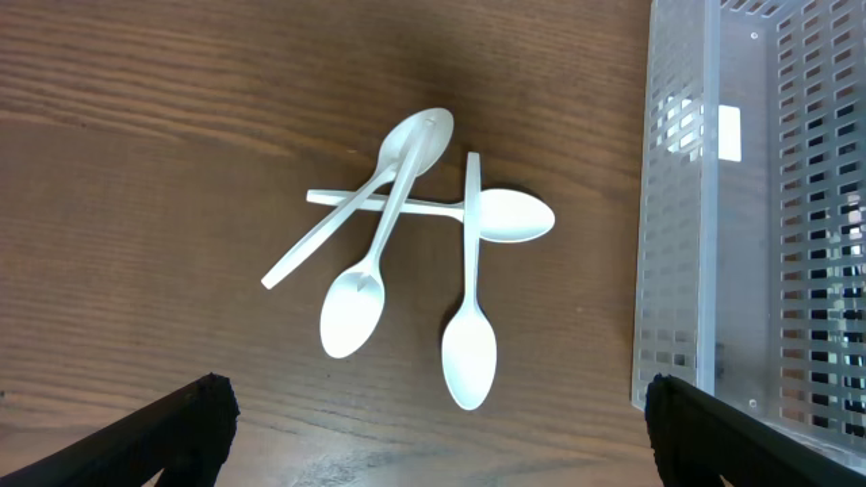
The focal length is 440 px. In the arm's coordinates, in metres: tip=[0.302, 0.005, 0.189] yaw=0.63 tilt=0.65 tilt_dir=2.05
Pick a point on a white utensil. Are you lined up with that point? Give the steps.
White utensil: pixel (401, 137)
Spot straight below the gripper: (397, 350)
Error right in the picture ≈ -0.001 m
Error up in the picture ≈ 0.143 m
Picture right, in the arm's axes = (cos(yaw), sin(yaw)) = (cos(0.63), sin(0.63)) = (0.808, 0.589)
Picture up, in the arm's axes = (-sin(yaw), cos(yaw)) = (-0.589, 0.808)
Move = error right × picture right + error up × picture up = -0.001 × (0.808, 0.589) + 0.143 × (-0.589, 0.808) = (-0.085, 0.115) m
New position = tip + move = (0.302, 0.005) + (-0.085, 0.115) = (0.217, 0.120) m
Distance to move = √((-0.085)² + 0.115²) = 0.143 m
Lined up (within 0.02 m)? 0.143 ≥ 0.02, so no
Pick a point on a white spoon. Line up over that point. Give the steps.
White spoon: pixel (467, 338)
Spot straight below the gripper: (397, 350)
Error right in the picture ≈ 0.044 m
Error up in the picture ≈ 0.008 m
Picture right, in the arm's axes = (cos(yaw), sin(yaw)) = (cos(0.63), sin(0.63)) = (0.808, 0.589)
Picture up, in the arm's axes = (-sin(yaw), cos(yaw)) = (-0.589, 0.808)
Move = error right × picture right + error up × picture up = 0.044 × (0.808, 0.589) + 0.008 × (-0.589, 0.808) = (0.031, 0.032) m
New position = tip + move = (0.302, 0.005) + (0.031, 0.032) = (0.333, 0.037) m
Distance to move = √(0.031² + 0.032²) = 0.045 m
Lined up before the move (within 0.02 m)? 0.045 ≥ 0.02, so no
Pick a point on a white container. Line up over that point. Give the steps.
White container: pixel (750, 310)
Spot straight below the gripper: (397, 350)
Error right in the picture ≈ 0.256 m
Error up in the picture ≈ 0.029 m
Picture right, in the arm's axes = (cos(yaw), sin(yaw)) = (cos(0.63), sin(0.63)) = (0.808, 0.589)
Picture up, in the arm's axes = (-sin(yaw), cos(yaw)) = (-0.589, 0.808)
Move = error right × picture right + error up × picture up = 0.256 × (0.808, 0.589) + 0.029 × (-0.589, 0.808) = (0.190, 0.174) m
New position = tip + move = (0.302, 0.005) + (0.190, 0.174) = (0.492, 0.179) m
Distance to move = √(0.190² + 0.174²) = 0.258 m
Lined up before the move (within 0.02 m)? 0.258 ≥ 0.02, so no
